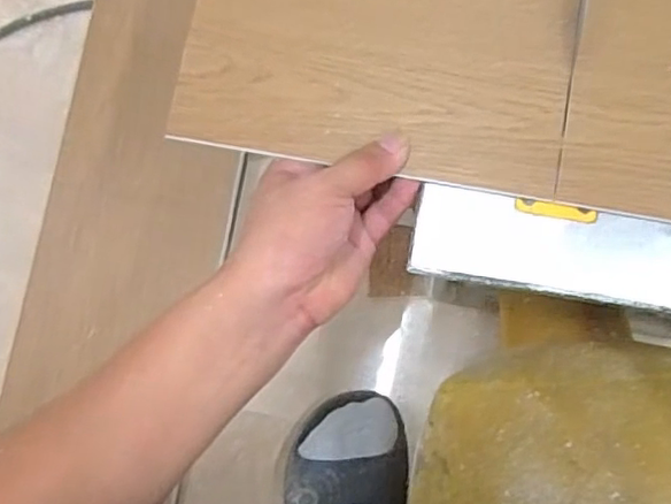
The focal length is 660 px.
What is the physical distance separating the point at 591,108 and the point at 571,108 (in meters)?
0.01

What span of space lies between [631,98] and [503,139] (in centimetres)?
8.5

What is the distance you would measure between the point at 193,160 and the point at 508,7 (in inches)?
16.06

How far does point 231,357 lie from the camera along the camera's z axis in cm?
35.6

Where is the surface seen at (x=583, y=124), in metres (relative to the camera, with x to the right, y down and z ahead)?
(0.153, -0.078, 0.387)

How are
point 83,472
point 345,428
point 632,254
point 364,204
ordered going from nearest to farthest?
point 83,472
point 632,254
point 364,204
point 345,428

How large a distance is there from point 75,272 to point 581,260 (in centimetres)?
53.0

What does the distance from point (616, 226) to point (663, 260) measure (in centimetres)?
3.4

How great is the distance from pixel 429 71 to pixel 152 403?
0.24m

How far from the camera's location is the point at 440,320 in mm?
664

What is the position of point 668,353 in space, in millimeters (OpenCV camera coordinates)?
(242, 74, 451)

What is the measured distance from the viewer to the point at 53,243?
731 millimetres

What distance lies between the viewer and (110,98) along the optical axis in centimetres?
73.5

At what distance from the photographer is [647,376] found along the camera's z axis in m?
0.43

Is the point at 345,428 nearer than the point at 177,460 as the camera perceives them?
No

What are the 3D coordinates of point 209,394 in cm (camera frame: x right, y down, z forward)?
(-6.1, 7.2, 35.5)

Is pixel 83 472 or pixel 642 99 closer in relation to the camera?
pixel 83 472

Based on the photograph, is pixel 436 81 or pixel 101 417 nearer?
pixel 101 417

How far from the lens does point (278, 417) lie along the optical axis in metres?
0.68

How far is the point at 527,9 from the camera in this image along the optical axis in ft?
1.32

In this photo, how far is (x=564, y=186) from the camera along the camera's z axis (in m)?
0.38

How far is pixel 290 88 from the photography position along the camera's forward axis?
0.42 meters

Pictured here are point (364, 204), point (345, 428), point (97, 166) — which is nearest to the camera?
point (364, 204)
